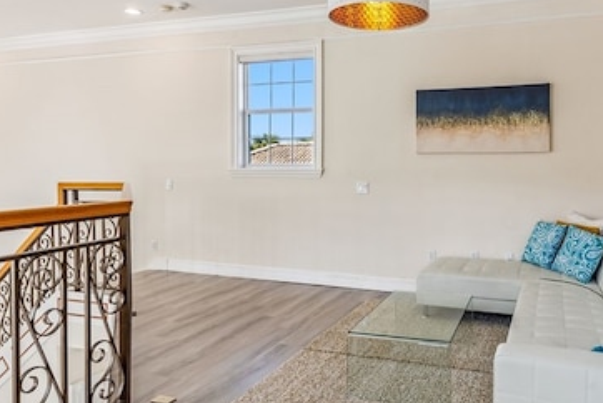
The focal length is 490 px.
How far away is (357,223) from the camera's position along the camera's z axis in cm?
491

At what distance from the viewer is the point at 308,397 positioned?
8.85ft

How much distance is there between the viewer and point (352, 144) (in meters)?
4.88

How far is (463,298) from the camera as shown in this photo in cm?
333

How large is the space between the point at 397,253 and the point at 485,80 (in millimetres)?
1849

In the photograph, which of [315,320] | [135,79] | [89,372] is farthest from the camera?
[135,79]

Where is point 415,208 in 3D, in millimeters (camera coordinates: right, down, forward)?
(1123, 68, 4614)

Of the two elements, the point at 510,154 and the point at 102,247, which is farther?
the point at 510,154

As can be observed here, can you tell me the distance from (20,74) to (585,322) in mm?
7127

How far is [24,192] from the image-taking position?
7.05 metres

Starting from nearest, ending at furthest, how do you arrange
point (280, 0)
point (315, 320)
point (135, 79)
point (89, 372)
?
point (89, 372) < point (315, 320) < point (280, 0) < point (135, 79)

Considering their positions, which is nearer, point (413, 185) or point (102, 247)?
point (102, 247)

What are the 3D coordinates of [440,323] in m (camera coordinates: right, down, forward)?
(0.83, 0.71, 2.80)

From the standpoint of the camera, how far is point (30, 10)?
5.61 metres

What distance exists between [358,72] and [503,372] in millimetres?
3576

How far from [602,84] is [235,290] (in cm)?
390

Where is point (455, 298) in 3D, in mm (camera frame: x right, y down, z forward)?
(1094, 681, 3331)

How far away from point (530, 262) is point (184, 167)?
3.91 m

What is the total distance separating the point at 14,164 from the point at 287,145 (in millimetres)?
3946

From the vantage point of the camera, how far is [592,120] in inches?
152

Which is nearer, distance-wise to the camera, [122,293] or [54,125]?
[122,293]

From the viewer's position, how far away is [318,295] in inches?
186

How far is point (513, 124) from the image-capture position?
161 inches
